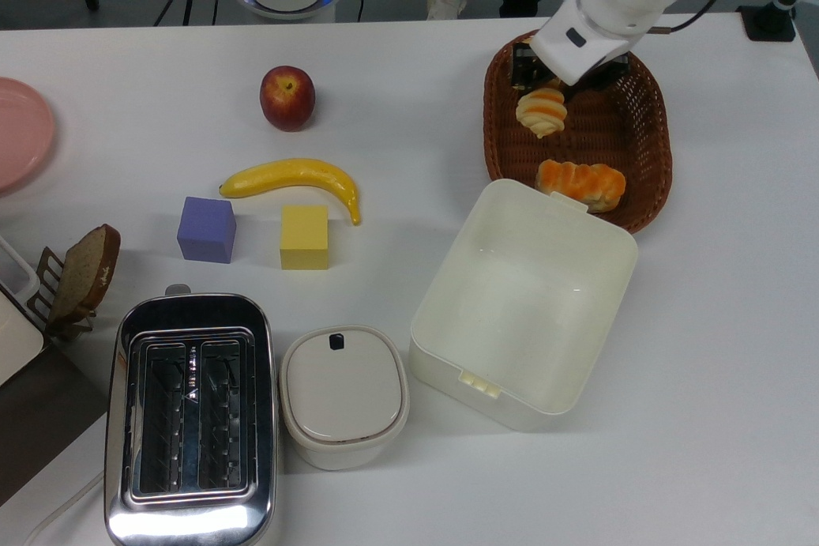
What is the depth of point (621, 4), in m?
0.654
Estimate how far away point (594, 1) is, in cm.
68.0
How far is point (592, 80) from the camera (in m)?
0.875
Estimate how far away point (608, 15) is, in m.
0.678
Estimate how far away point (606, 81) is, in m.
0.855
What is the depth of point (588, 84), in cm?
87.5
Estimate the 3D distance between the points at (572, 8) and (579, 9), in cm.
0.7
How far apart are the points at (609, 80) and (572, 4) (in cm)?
17.3
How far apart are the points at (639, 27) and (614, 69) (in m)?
0.156
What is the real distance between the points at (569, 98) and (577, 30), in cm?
19.5
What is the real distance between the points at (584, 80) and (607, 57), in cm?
12.2
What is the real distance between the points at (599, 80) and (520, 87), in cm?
9.6
